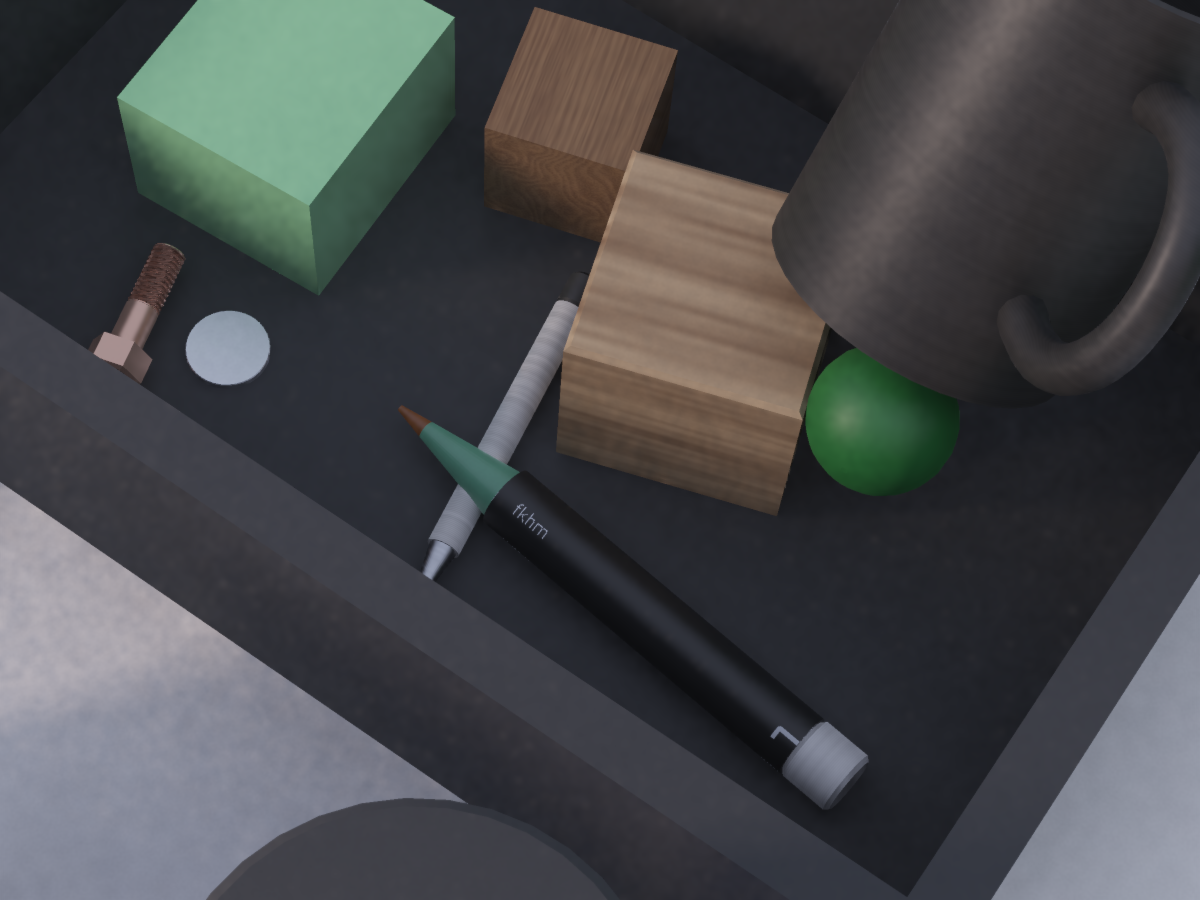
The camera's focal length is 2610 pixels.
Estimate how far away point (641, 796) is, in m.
0.48
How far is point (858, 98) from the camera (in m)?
0.51
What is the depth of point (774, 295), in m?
0.55
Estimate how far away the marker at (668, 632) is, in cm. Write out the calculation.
Physical size ≈ 13.1 cm
Edges: (400, 406), (851, 787)
Size in the image = √((851 - 400)² + (787 - 406)²) = 590 px
Depth = focal length · physical size / size in the image = 2610 · 13.1 / 590 = 58.0 cm
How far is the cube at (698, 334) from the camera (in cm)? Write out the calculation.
Physical size ≈ 7.0 cm
Edges: (657, 480), (743, 181)
Size in the image = √((743 - 657)² + (480 - 181)²) = 311 px
Depth = focal length · physical size / size in the image = 2610 · 7.0 / 311 = 58.7 cm
